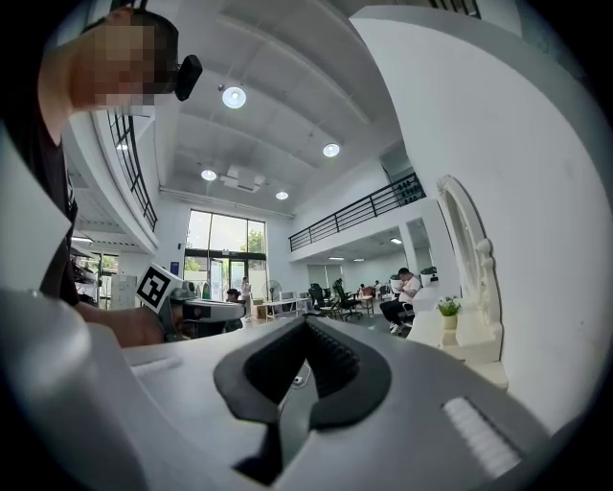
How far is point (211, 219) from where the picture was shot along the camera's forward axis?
17.599 ft

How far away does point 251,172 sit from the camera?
4955 millimetres

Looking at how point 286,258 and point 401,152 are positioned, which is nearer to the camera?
point 401,152

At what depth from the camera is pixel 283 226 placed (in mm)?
7358

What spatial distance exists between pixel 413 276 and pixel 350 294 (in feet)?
6.759

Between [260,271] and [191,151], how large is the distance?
5.379 metres

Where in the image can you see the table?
(461, 340)

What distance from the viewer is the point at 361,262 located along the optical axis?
19.804ft

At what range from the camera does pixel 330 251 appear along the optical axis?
5.709 m

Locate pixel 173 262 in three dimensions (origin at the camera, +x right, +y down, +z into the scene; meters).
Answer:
(-4.615, 0.576, 3.982)

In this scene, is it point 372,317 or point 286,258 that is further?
point 286,258

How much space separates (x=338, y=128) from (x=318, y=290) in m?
5.272

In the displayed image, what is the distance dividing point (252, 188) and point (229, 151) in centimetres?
156.8

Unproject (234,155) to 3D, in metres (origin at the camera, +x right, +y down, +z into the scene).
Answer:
(-2.464, -3.093, 4.188)

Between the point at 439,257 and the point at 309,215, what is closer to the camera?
the point at 439,257

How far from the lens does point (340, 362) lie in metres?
0.067

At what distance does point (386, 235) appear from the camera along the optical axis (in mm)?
4339

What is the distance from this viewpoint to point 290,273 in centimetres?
678.2
